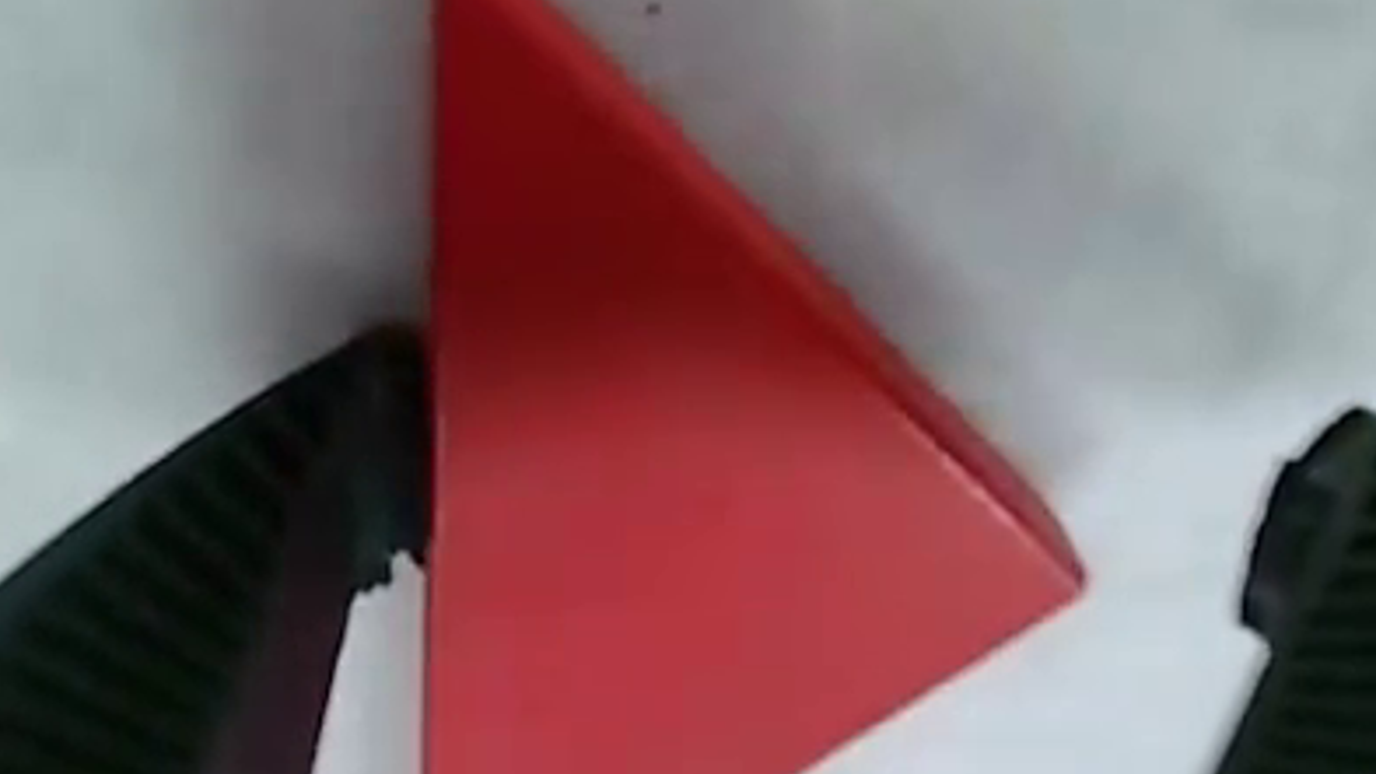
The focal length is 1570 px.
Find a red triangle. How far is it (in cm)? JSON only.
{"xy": [726, 537], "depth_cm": 12.1}
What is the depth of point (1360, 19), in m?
0.101
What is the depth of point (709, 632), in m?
0.125
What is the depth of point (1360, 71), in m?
0.102
